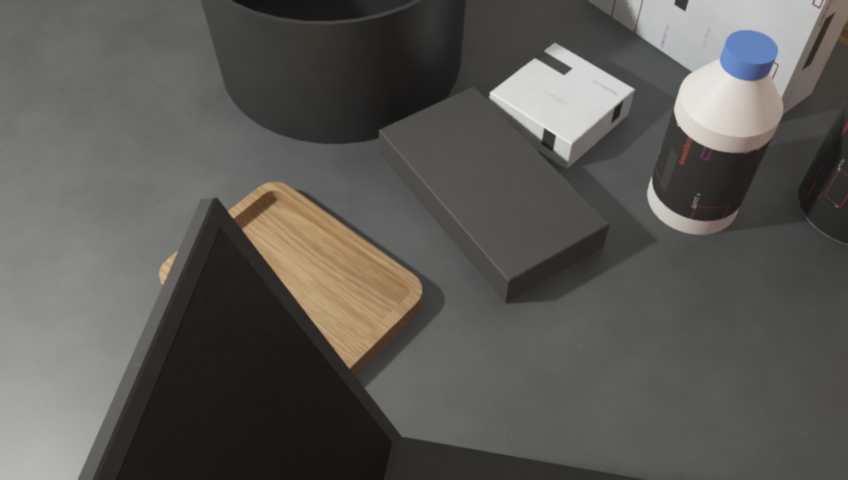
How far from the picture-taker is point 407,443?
50.1 centimetres

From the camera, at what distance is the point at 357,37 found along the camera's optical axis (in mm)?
574

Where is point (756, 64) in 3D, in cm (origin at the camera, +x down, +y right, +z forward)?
(-10.1, 19.1, 50.4)

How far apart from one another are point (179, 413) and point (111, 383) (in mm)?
238

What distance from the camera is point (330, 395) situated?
0.429 metres

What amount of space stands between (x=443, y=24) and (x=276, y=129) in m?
0.148

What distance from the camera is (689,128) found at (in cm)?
54.4

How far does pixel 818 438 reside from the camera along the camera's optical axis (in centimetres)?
51.6

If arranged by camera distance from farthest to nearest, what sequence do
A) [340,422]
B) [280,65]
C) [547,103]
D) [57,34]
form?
1. [57,34]
2. [547,103]
3. [280,65]
4. [340,422]

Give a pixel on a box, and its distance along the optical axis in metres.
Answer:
(562, 104), 0.642 metres

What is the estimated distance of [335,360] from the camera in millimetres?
437

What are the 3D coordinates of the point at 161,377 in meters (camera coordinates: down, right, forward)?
(0.049, -0.094, 0.314)

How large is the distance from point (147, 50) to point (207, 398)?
1.505 feet

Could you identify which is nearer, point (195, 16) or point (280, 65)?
point (280, 65)

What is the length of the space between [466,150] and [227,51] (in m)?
0.184

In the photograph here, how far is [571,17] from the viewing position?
74.4cm

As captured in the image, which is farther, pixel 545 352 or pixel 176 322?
pixel 545 352

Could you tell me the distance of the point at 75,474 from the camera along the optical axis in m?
0.502
